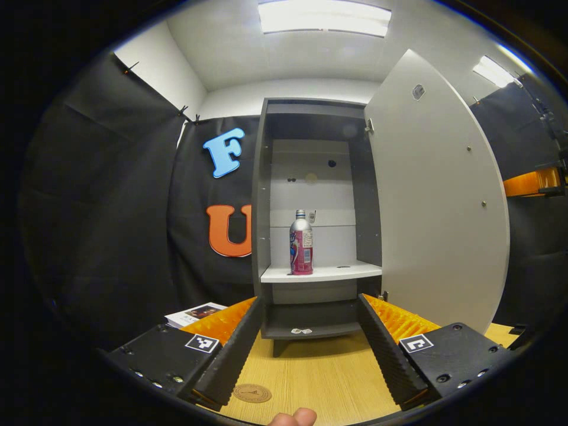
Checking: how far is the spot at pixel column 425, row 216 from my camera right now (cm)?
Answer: 29
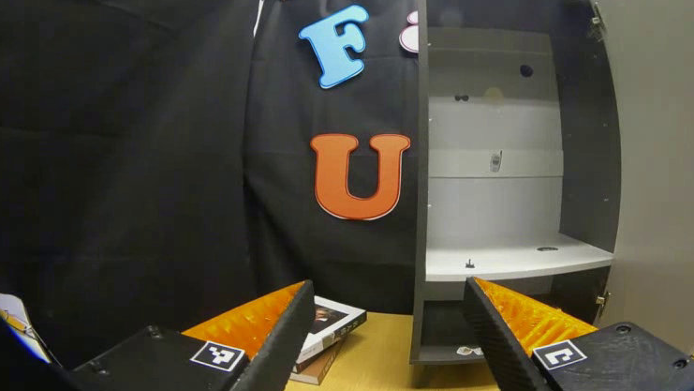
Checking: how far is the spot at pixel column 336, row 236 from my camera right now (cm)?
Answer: 93
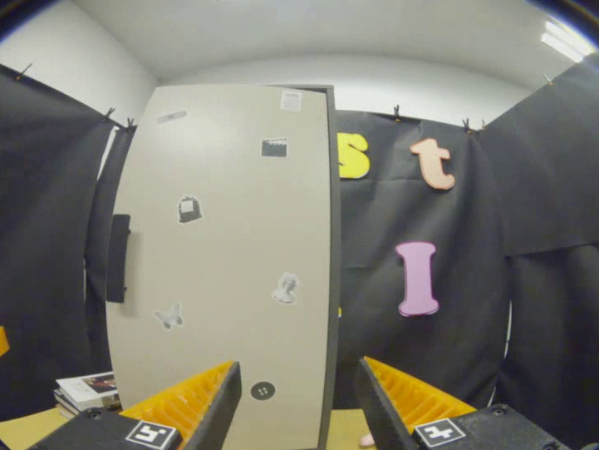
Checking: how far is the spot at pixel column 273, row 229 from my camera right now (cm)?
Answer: 43
